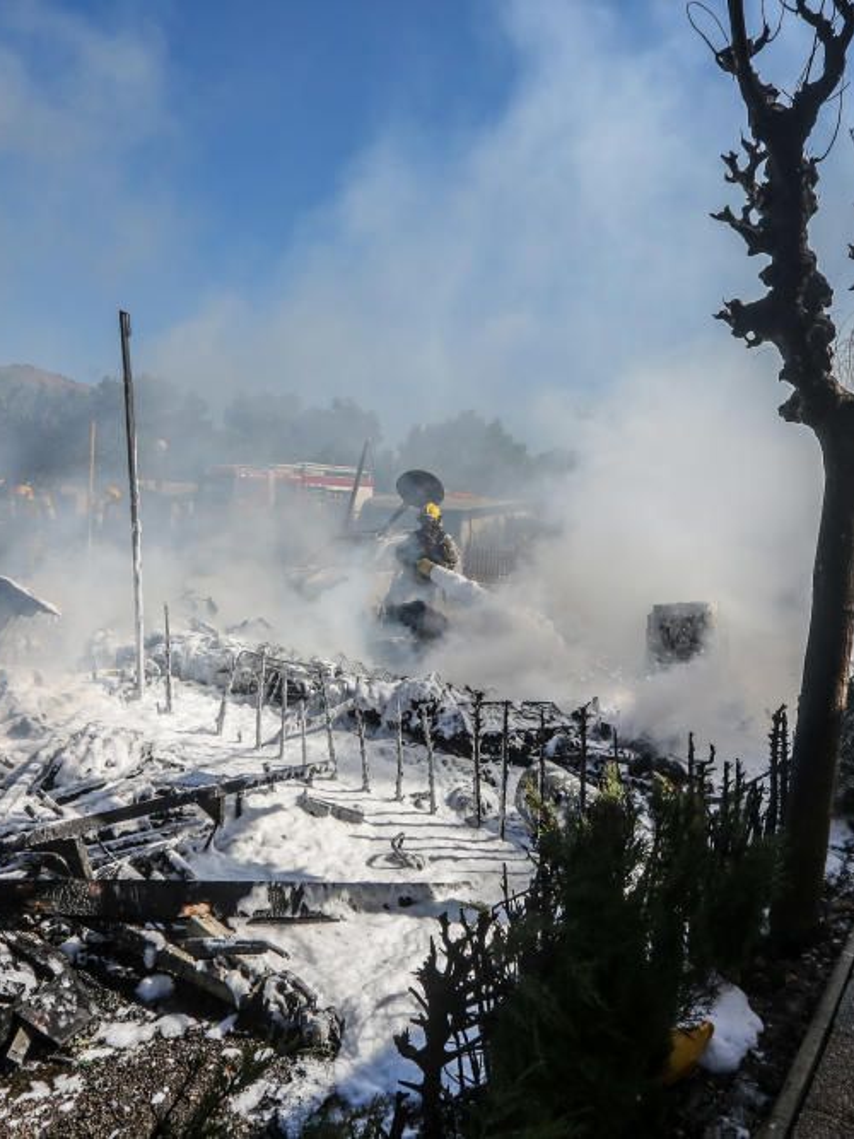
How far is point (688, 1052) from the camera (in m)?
2.969
